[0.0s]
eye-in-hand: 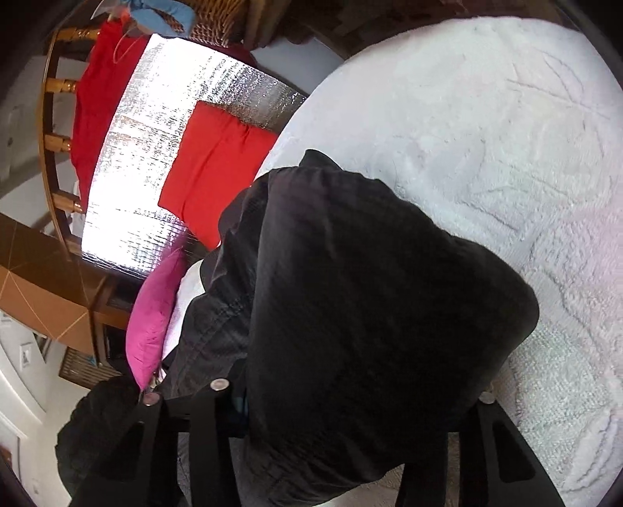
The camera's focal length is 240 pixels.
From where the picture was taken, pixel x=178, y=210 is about 70.5 centimetres away.
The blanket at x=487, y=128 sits 8.7 centimetres from the camera.
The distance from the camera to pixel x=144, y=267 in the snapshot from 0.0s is 86.3 centimetres.
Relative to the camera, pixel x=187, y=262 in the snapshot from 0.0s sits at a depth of 78.4 centimetres.
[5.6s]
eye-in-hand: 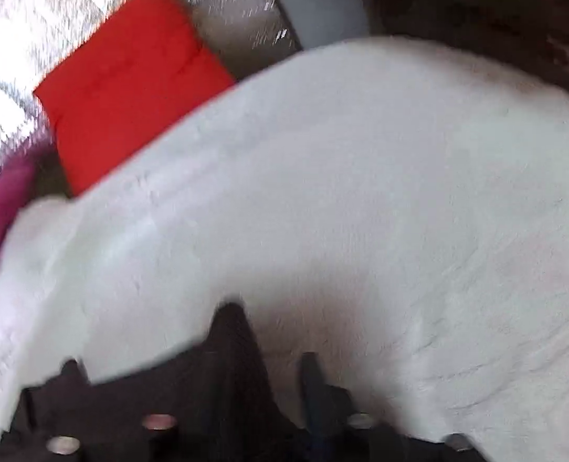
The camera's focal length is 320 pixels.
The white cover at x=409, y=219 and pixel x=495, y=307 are 7.0 centimetres apart.
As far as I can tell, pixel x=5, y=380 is 27.5 centimetres from the camera.
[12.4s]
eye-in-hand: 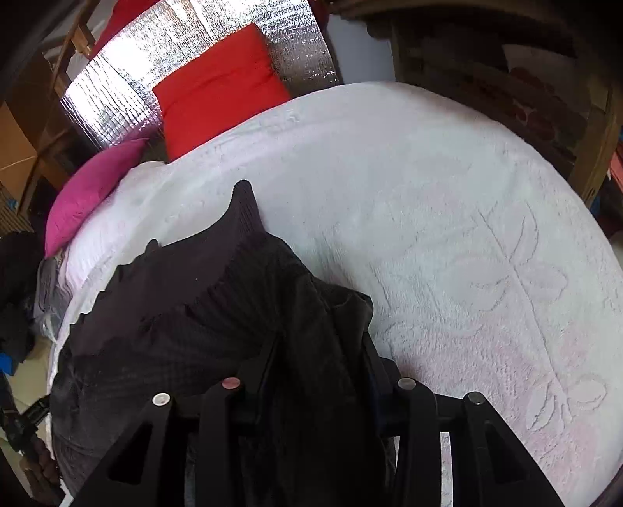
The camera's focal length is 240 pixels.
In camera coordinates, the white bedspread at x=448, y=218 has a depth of 16.7 centimetres.
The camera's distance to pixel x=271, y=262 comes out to 13.1 centimetres.
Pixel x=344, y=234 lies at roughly 19.2 centimetres from the camera.
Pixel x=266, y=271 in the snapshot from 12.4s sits 12.6 centimetres from the camera.
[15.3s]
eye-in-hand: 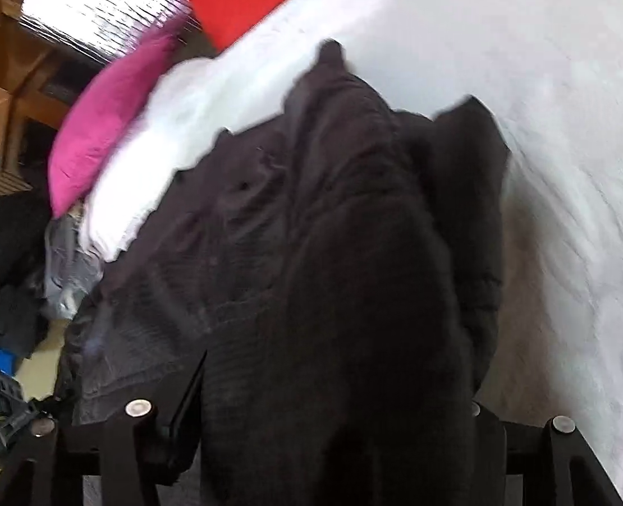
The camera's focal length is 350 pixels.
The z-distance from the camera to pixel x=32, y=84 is 67.2 centimetres.
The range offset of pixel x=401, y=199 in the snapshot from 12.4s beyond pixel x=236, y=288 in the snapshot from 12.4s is 6.4 centimetres.
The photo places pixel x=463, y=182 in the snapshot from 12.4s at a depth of 18.0 centimetres.
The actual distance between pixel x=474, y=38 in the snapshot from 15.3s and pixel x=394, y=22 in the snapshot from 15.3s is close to 8.0 centimetres.
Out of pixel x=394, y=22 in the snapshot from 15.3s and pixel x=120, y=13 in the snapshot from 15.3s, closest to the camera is pixel x=394, y=22 in the snapshot from 15.3s.
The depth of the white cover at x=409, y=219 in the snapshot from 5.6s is 17.6 centimetres.
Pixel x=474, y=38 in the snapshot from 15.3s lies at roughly 16.1 centimetres from the camera.
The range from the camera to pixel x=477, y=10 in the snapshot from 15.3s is 16.4 centimetres.
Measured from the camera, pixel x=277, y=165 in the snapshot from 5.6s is 25.4 centimetres away.
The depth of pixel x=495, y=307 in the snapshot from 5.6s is 12.6 centimetres.
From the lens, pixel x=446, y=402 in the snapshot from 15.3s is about 6.5 centimetres away.
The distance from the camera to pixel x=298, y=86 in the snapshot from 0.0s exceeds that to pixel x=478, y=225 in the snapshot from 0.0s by 56.3 centimetres.
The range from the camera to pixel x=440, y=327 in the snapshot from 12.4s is 13.2 centimetres.
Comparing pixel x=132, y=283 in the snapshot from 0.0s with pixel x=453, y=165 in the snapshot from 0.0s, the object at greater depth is pixel x=132, y=283 in the snapshot from 0.0s.
